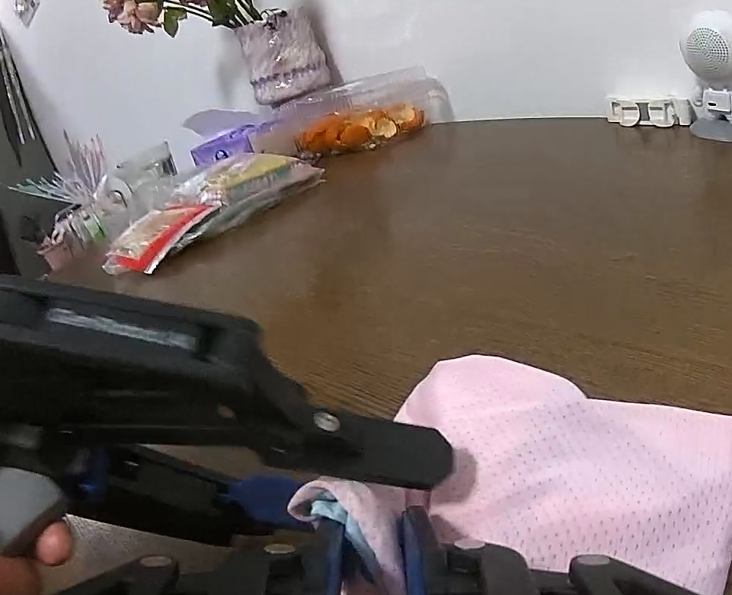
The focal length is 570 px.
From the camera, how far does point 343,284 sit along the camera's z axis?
40.5cm

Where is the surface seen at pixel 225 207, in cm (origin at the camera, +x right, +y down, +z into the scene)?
(-16.1, -10.7, 64.0)

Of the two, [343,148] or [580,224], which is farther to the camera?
[343,148]

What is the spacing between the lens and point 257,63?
2.913 feet

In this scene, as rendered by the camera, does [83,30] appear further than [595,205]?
Yes

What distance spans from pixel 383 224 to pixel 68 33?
1.928 meters

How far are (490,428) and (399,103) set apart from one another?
735 millimetres

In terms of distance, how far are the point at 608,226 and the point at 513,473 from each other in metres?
0.262

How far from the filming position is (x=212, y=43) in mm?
1180

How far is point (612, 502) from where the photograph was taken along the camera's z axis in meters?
0.139

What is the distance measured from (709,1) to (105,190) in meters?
0.789

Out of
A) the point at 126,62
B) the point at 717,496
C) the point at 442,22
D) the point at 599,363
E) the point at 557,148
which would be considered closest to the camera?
the point at 717,496

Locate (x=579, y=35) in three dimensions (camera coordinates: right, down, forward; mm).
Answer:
(253, -329, 606)

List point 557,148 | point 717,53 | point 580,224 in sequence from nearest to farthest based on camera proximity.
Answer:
point 580,224, point 717,53, point 557,148

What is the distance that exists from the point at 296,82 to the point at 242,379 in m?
0.863

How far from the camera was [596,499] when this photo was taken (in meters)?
0.141

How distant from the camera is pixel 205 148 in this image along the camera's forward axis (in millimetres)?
861

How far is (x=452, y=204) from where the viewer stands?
48.5 centimetres

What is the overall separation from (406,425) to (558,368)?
11.7cm

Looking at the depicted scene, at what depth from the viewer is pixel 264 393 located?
129 mm

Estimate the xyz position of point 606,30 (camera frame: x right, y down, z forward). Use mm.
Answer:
(277, -326, 576)

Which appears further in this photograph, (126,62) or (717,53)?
(126,62)

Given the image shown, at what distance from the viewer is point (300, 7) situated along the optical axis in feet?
2.941
